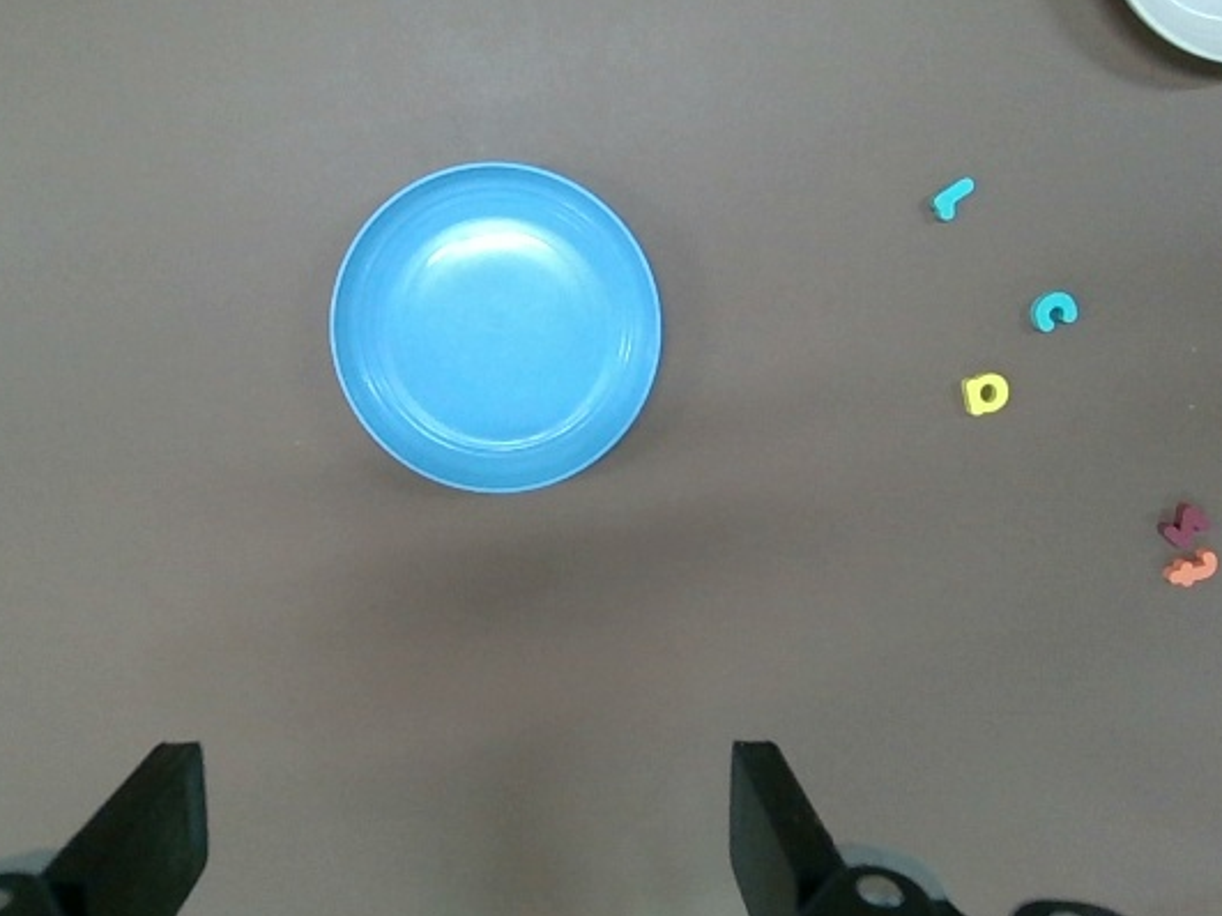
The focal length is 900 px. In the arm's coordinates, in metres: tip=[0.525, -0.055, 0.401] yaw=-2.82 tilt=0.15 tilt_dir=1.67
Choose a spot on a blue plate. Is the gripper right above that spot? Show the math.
Blue plate: at (498, 321)
Where the gripper would land: (531, 372)
Gap right in the image ≈ -0.020 m
Gap up in the image ≈ 0.032 m
Image right, in the arm's axes = (cos(yaw), sin(yaw)) = (cos(-2.82), sin(-2.82)) = (-0.949, -0.316)
Image up, in the arm's axes = (-sin(yaw), cos(yaw)) = (0.316, -0.949)
Move = gap right × image right + gap up × image up = -0.020 × (-0.949, -0.316) + 0.032 × (0.316, -0.949) = (0.029, -0.024) m
New position = tip + move = (0.525, -0.055) + (0.029, -0.024) = (0.554, -0.079) m
Length of the move = √(0.029² + (-0.024)²) = 0.038 m
Lined up (within 0.02 m)? 0.038 ≥ 0.02, so no
